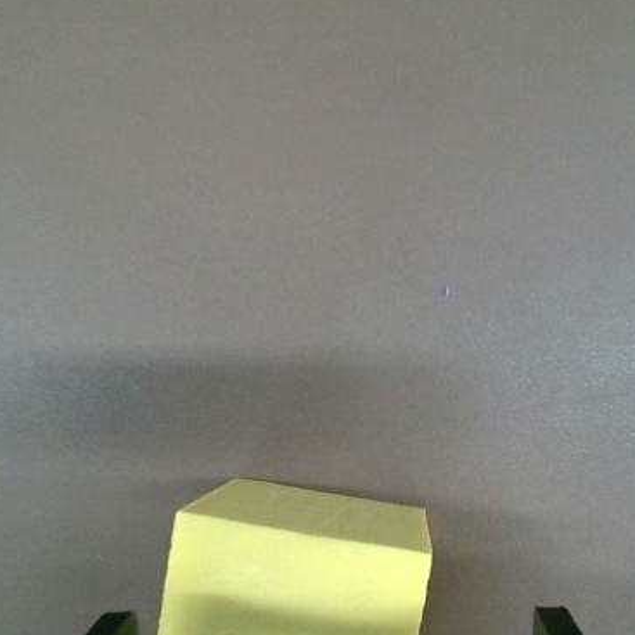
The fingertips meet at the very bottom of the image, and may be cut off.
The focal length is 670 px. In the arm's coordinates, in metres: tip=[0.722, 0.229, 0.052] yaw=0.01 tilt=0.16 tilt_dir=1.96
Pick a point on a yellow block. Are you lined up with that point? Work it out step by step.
Yellow block: at (295, 592)
Spot straight below the gripper: (337, 621)
Error right in the image ≈ -0.009 m
Error up in the image ≈ 0.009 m
Image right, in the arm's axes = (cos(yaw), sin(yaw)) = (cos(0.01), sin(0.01)) = (1.000, 0.010)
Image up, in the arm's axes = (-sin(yaw), cos(yaw)) = (-0.010, 1.000)
Move = error right × image right + error up × image up = -0.009 × (1.000, 0.010) + 0.009 × (-0.010, 1.000) = (-0.009, 0.009) m
Goal = tip + move = (0.722, 0.229) + (-0.009, 0.009) = (0.713, 0.238) m
Distance to move = √((-0.009)² + 0.009²) = 0.013 m
Lined up (within 0.02 m)? 0.013 < 0.02, so yes
